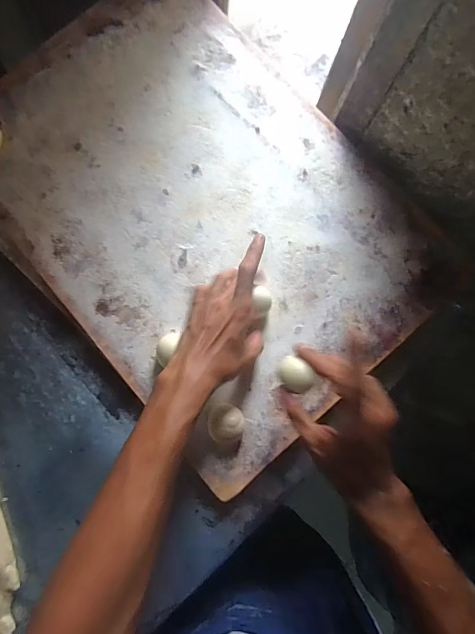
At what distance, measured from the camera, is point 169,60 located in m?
0.548

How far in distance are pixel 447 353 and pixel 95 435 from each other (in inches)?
34.45

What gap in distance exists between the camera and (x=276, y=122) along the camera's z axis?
1.779ft

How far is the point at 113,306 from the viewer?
467mm

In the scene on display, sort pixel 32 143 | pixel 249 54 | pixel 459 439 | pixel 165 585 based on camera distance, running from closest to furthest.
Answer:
1. pixel 165 585
2. pixel 32 143
3. pixel 249 54
4. pixel 459 439

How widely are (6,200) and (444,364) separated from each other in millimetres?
1004

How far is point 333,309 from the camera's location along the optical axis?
1.610ft

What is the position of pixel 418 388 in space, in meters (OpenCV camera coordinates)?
(0.486, 0.194, 1.082)

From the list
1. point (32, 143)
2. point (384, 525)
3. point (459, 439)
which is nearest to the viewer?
point (384, 525)

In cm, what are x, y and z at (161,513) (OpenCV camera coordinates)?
(-6.3, 16.0, 31.3)

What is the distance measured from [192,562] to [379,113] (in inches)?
23.02

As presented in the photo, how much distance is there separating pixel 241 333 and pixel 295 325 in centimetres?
11.1

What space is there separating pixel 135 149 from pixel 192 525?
477 mm

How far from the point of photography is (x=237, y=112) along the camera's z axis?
1.772 ft

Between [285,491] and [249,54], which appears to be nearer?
[285,491]

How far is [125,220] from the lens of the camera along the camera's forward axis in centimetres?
49.2

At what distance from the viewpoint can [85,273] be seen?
47.3cm

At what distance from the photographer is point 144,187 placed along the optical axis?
1.651 feet

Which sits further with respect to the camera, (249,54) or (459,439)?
(459,439)

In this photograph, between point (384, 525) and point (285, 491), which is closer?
point (384, 525)

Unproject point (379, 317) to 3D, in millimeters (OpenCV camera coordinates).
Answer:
(174, 1, 492)

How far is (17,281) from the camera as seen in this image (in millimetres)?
473

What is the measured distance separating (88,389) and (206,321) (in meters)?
0.182
